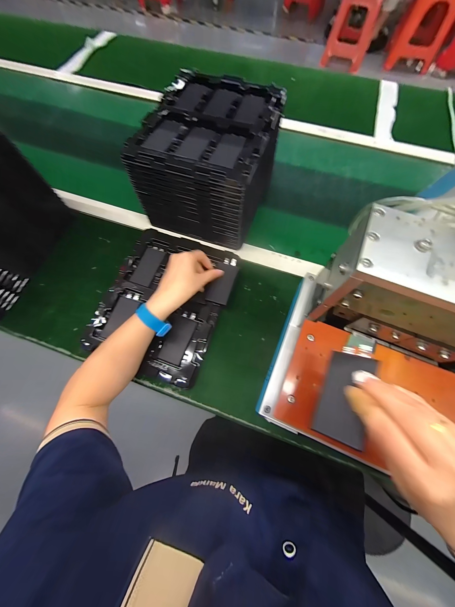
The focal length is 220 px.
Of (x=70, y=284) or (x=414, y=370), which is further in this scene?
(x=70, y=284)

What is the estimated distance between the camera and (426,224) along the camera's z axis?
0.664ft

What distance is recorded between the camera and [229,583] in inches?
6.42

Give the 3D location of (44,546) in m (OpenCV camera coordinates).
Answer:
(-0.144, 0.191, 0.174)

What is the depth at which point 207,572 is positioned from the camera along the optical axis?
6.31 inches

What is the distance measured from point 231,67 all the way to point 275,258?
0.704m

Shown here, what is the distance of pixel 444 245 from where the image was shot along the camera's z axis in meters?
0.196

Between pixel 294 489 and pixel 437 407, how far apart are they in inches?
8.02

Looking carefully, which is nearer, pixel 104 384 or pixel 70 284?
pixel 104 384

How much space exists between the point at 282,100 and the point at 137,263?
41.9cm

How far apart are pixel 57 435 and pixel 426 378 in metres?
0.473

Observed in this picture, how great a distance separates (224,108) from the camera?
402mm

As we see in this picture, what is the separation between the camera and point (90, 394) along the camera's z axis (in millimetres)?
323

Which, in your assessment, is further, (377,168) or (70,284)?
(377,168)

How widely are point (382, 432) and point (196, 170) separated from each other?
391mm

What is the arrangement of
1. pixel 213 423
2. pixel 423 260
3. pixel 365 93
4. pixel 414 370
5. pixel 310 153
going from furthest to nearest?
1. pixel 365 93
2. pixel 310 153
3. pixel 213 423
4. pixel 414 370
5. pixel 423 260

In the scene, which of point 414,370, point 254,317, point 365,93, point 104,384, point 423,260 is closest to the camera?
point 423,260

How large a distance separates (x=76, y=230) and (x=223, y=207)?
348 mm

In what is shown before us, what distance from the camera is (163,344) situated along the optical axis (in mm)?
399

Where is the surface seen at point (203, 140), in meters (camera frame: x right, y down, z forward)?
(-0.041, -0.272, 0.371)

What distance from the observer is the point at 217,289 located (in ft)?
1.410

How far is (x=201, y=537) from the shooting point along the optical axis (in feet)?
0.604

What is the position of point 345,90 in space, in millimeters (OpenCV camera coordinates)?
(361, -651, 677)
